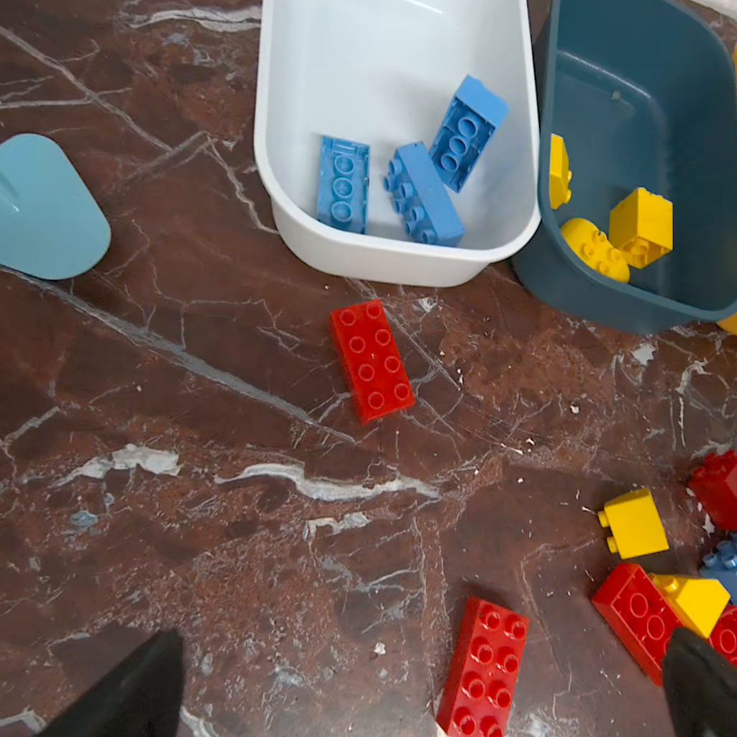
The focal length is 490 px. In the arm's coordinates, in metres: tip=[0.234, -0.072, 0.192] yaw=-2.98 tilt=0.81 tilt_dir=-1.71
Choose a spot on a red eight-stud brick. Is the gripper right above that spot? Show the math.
Red eight-stud brick: at (481, 675)
Going straight down, the gripper lands at: (317, 586)
Error right in the picture ≈ 0.087 m
Error up in the picture ≈ -0.043 m
Picture right, in the arm's axes = (cos(yaw), sin(yaw)) = (cos(-2.98), sin(-2.98)) = (-0.987, -0.161)
Picture up, in the arm's axes = (-sin(yaw), cos(yaw)) = (0.161, -0.987)
Move = error right × picture right + error up × picture up = 0.087 × (-0.987, -0.161) + (-0.043) × (0.161, -0.987) = (-0.093, 0.028) m
Goal = tip + move = (0.234, -0.072) + (-0.093, 0.028) = (0.141, -0.044) m
Length of the move = √((-0.093)² + 0.028²) = 0.097 m
Lined up (within 0.02 m)? 0.097 ≥ 0.02, so no
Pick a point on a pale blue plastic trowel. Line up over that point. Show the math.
Pale blue plastic trowel: at (19, 207)
Going straight down, the gripper lands at: (317, 586)
Error right in the picture ≈ -0.167 m
Error up in the picture ≈ 0.183 m
Picture right, in the arm's axes = (cos(yaw), sin(yaw)) = (cos(-2.98), sin(-2.98)) = (-0.987, -0.161)
Picture up, in the arm's axes = (-sin(yaw), cos(yaw)) = (0.161, -0.987)
Move = error right × picture right + error up × picture up = -0.167 × (-0.987, -0.161) + 0.183 × (0.161, -0.987) = (0.194, -0.154) m
Goal = tip + move = (0.234, -0.072) + (0.194, -0.154) = (0.428, -0.226) m
Length of the move = √(0.194² + (-0.154)²) = 0.248 m
Lined up already (within 0.02 m)? 0.248 ≥ 0.02, so no
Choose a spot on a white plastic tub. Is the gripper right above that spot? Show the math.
White plastic tub: at (384, 27)
Going straight down, the gripper lands at: (317, 586)
Error right in the picture ≈ 0.028 m
Error up in the picture ≈ 0.362 m
Picture right, in the arm's axes = (cos(yaw), sin(yaw)) = (cos(-2.98), sin(-2.98)) = (-0.987, -0.161)
Picture up, in the arm's axes = (-sin(yaw), cos(yaw)) = (0.161, -0.987)
Move = error right × picture right + error up × picture up = 0.028 × (-0.987, -0.161) + 0.362 × (0.161, -0.987) = (0.031, -0.362) m
Goal = tip + move = (0.234, -0.072) + (0.031, -0.362) = (0.265, -0.434) m
Length of the move = √(0.031² + (-0.362)²) = 0.363 m
Lined up (within 0.02 m)? 0.363 ≥ 0.02, so no
